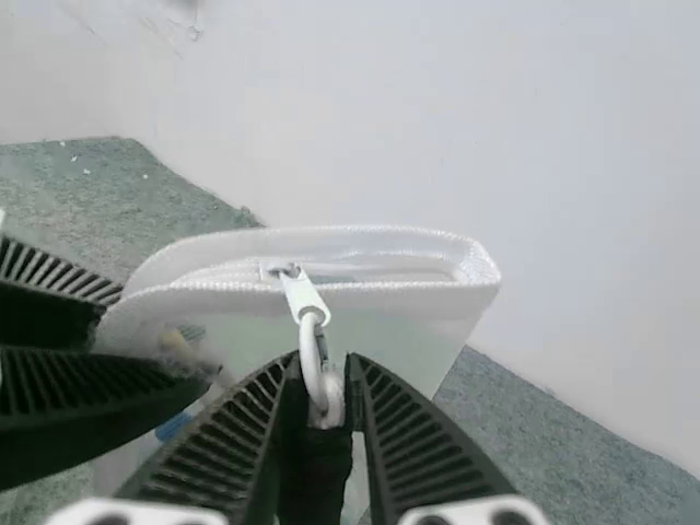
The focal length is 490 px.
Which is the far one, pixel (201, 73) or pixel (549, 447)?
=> pixel (201, 73)
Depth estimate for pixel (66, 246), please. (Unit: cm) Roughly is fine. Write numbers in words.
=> forty-three centimetres
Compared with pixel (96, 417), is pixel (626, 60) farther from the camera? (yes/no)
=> yes
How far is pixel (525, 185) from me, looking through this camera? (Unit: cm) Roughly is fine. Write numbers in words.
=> forty-three centimetres
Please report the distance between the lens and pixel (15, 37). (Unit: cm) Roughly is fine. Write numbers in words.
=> seventy-six centimetres
